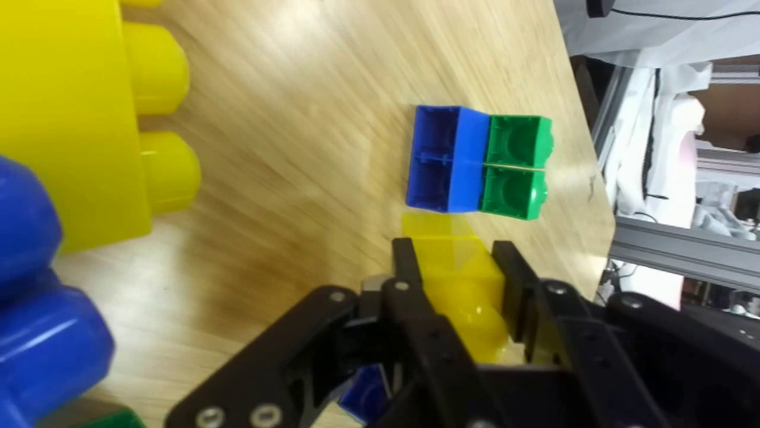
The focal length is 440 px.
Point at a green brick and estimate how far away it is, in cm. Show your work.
Location: (521, 140)
Edge pixels: (488, 138), (553, 143)
Size in pixels = sqrt((553 - 488)^2 + (143 - 138)^2) = 65 px
Actual size ≈ 4.0 cm
Distance from the camera = focal length * actual size / size in pixels = 440 * 4.0 / 65 = 27.1 cm
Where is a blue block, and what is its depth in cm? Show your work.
Location: (449, 141)
Edge pixels: (411, 155), (482, 162)
Size in pixels = sqrt((482 - 411)^2 + (162 - 155)^2) = 71 px
Actual size ≈ 4.5 cm
Distance from the camera = focal length * actual size / size in pixels = 440 * 4.5 / 71 = 27.9 cm
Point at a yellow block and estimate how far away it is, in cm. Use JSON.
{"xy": [93, 72], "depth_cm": 10.8}
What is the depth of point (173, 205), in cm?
13.9
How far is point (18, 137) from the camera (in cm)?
10.0
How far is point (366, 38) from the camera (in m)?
0.22
